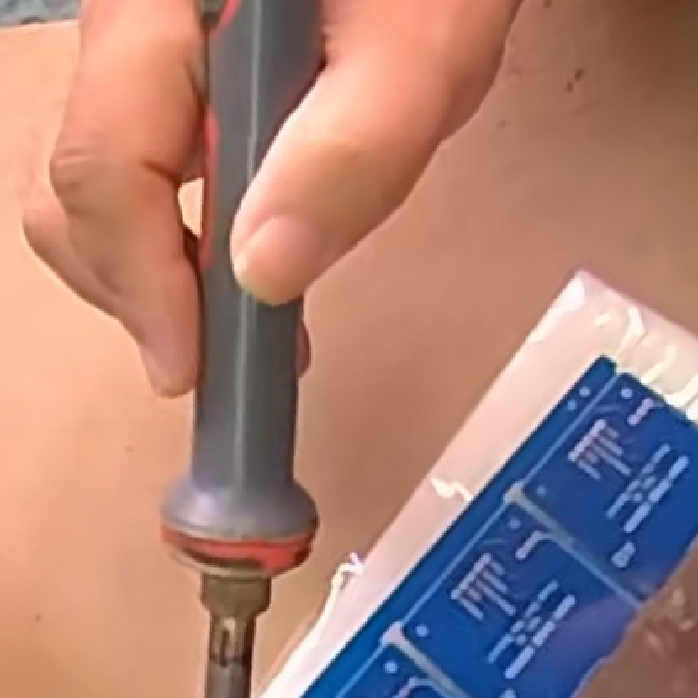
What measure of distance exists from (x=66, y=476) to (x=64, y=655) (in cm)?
4.3

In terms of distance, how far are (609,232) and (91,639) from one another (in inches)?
6.60

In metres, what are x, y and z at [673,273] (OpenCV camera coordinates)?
(0.084, -0.020, 0.337)

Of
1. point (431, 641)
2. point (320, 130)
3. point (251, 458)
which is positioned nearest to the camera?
point (320, 130)

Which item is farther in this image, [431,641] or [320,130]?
[431,641]

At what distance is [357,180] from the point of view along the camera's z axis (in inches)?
7.78

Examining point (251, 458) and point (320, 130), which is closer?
point (320, 130)

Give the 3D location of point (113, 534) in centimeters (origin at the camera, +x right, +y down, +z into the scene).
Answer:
(-5.7, 4.4, 30.6)

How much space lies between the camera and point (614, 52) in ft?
1.185

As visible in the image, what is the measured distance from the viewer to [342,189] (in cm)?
19.7

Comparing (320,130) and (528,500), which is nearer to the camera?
(320,130)

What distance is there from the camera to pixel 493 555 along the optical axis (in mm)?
282

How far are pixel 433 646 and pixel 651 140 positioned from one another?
0.157m

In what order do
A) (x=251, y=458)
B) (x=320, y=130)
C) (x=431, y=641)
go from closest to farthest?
(x=320, y=130)
(x=251, y=458)
(x=431, y=641)

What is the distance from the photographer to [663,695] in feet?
0.840

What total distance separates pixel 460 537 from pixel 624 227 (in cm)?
10.5

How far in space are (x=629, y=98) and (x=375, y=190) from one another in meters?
0.180

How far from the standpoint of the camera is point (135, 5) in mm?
211

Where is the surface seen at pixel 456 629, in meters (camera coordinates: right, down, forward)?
(0.022, 0.059, 0.277)

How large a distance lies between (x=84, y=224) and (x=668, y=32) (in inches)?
8.66

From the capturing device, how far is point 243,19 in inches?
7.91

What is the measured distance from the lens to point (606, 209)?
343mm

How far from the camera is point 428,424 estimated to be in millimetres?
317
